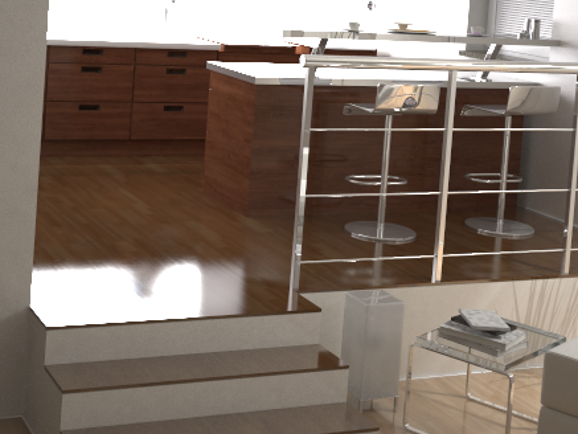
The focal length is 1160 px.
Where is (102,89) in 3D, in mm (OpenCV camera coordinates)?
(-1259, -849, 7775)

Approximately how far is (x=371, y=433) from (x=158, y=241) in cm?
167

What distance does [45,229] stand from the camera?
5927mm

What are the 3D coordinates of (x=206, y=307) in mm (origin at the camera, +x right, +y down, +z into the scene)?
(-345, 369, 4966)

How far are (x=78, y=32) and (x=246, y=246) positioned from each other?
2921 mm

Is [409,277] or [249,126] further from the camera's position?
[249,126]

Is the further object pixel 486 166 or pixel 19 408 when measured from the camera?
pixel 486 166

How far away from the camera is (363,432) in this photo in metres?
4.71

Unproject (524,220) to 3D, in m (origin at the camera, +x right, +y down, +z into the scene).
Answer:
(1.38, 0.00, 7.15)

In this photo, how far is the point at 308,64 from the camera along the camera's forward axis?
509 cm

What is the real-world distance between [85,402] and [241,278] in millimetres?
1205

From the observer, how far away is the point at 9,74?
448 centimetres

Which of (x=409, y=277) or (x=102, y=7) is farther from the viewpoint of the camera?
(x=102, y=7)

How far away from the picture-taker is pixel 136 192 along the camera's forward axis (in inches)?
273

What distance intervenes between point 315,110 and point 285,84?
263 millimetres

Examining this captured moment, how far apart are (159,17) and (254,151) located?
2180mm

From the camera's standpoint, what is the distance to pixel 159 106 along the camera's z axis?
8.00m

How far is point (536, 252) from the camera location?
19.5 ft

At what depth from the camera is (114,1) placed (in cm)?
831

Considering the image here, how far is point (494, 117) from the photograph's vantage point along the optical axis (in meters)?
7.21

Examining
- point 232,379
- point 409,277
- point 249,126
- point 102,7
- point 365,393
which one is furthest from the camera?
point 102,7

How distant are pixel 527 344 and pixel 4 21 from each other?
98.7 inches

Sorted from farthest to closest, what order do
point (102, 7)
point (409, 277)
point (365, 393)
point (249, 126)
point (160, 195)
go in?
point (102, 7)
point (160, 195)
point (249, 126)
point (409, 277)
point (365, 393)
